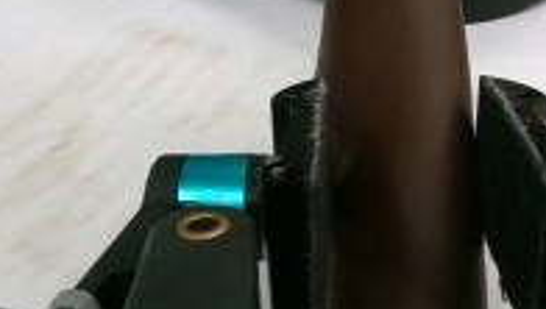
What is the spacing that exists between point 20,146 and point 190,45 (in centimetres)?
7.4

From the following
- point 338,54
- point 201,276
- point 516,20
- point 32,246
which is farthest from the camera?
point 516,20

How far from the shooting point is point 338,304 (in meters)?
0.100

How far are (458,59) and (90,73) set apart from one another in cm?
16.7

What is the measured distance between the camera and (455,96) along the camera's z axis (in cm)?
12.0

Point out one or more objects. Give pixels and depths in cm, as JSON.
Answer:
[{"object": "pouch", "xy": [394, 40], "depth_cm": 12.6}]

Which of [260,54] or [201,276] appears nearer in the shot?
[201,276]

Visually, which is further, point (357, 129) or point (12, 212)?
point (12, 212)

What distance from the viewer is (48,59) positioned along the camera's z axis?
0.858 feet

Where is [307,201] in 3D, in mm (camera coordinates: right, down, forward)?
(5, 6, 81)

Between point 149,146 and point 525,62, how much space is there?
142 millimetres

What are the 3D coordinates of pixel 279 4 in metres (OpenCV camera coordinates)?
(0.004, -0.064, 0.263)

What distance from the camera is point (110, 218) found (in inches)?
8.06

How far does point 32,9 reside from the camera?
0.938ft

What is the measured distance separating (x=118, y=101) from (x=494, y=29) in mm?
149

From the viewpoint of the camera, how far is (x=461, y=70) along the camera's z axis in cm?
12.7

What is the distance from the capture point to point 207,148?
0.711 feet

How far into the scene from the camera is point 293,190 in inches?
3.18
